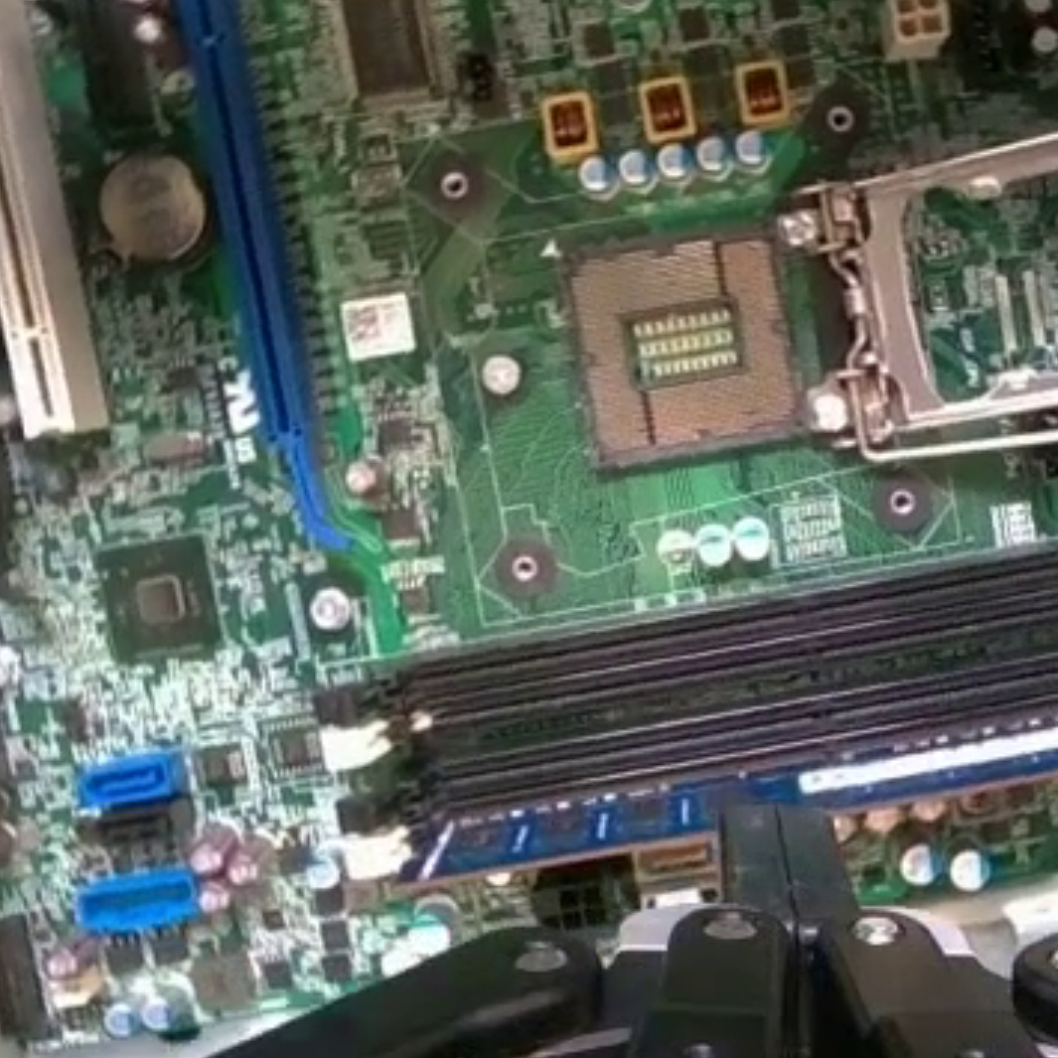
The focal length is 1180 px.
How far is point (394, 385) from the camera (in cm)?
23.0
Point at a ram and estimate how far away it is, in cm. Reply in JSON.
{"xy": [931, 776], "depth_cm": 20.5}
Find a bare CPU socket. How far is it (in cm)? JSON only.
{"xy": [678, 350], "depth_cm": 22.9}
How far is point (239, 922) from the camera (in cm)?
23.7
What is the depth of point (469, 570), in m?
0.23
